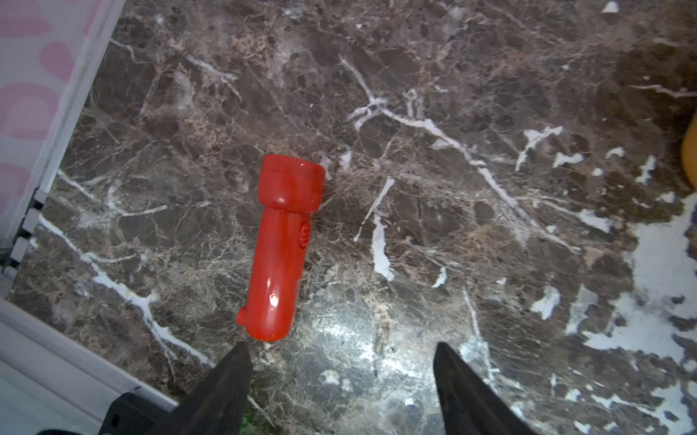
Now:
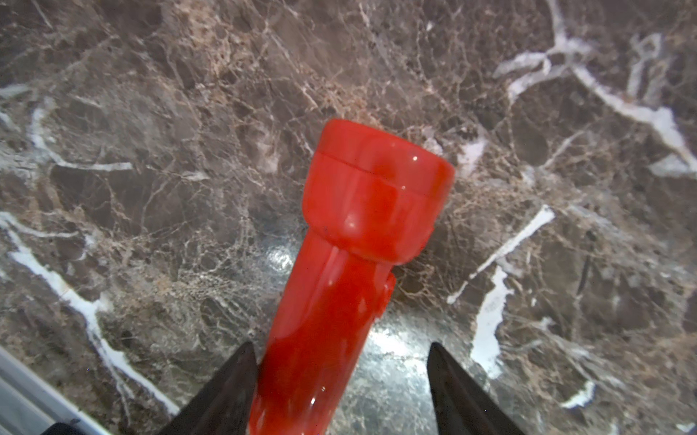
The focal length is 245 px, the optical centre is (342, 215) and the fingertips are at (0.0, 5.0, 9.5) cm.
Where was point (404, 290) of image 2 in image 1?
[329, 240]
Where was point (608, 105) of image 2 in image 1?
[402, 123]
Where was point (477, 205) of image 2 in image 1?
[355, 184]
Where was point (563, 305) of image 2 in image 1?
[414, 226]
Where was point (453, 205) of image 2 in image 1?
[343, 187]
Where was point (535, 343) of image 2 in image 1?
[407, 253]
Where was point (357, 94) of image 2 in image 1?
[283, 143]
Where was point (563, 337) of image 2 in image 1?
[420, 245]
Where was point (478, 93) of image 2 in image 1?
[341, 130]
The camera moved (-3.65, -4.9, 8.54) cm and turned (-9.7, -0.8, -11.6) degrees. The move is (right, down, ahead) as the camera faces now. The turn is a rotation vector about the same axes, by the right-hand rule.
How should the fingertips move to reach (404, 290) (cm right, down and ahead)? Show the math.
Same point in image 1: (329, 240)
Lens distortion: small
Corrected for the turn = (329, 240) rotated by (9.7, 0.8, 11.6) degrees = (332, 196)
Shift in y = 196 - 290 = -94 px
Pixels from centre = 196 - 215 = -19 px
Depth = (focal length * move down - pixels from centre * move ahead) / shift = (245 * (-4.9) - (-19) * 8.54) / (-94) = (-1200.5 - (-162.26)) / (-94) = -1038.24 / (-94) = 11.0 cm
Right of the camera: about 2.8 cm
Down from the camera: about 3.2 cm
From the fingertips = (right, down, depth) - fingertips = (2.8, 3.2, 11.0) - (0.0, 5.0, 9.5) = (2.8, -1.8, 1.5) cm
Between the fingers? no
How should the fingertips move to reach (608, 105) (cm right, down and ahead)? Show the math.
Same point in image 1: (402, 123)
Lens distortion: small
Corrected for the turn = (402, 123) rotated by (9.7, 0.8, 11.6) degrees = (434, 88)
Shift in x = 434 - 608 = -174 px
Pixels from centre = 434 - 342 = 92 px
Depth = (focal length * move right - pixels from centre * move ahead) / shift = (245 * (-3.65) - 92 * 8.54) / (-174) = (-894.25 - 785.68) / (-174) = -1679.93 / (-174) = 9.7 cm
Right of the camera: about 10.6 cm
Down from the camera: about -4.1 cm
From the fingertips = (right, down, depth) - fingertips = (10.6, -4.1, 9.7) - (0.0, 5.0, 9.5) = (10.6, -9.1, 0.2) cm
Between the fingers? no
